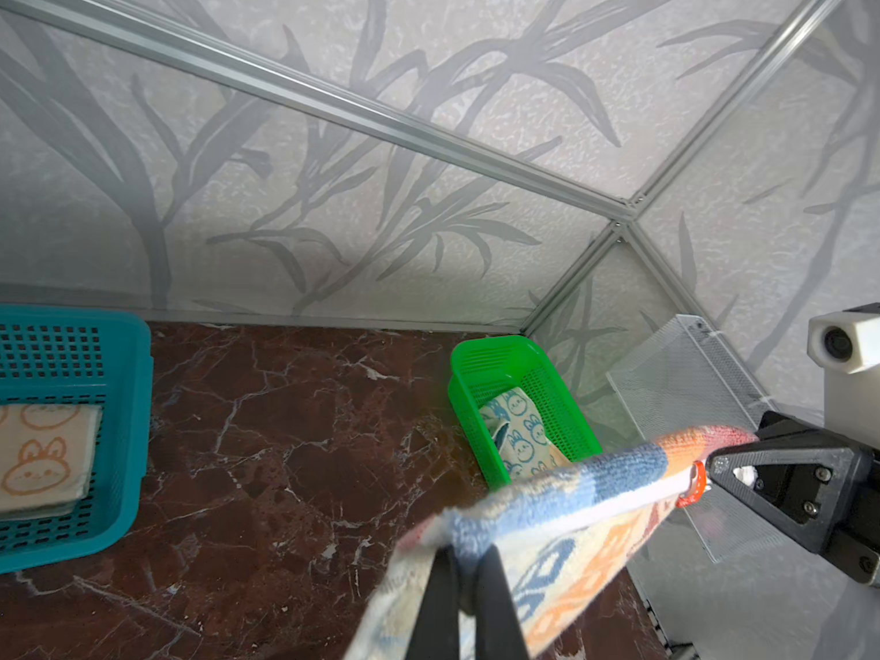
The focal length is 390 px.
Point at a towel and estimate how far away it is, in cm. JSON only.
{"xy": [18, 448], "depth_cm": 42.5}
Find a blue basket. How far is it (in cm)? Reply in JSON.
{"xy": [6, 354], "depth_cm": 44.4}
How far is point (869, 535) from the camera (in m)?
0.223
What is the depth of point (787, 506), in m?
0.248
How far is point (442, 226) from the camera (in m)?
0.720
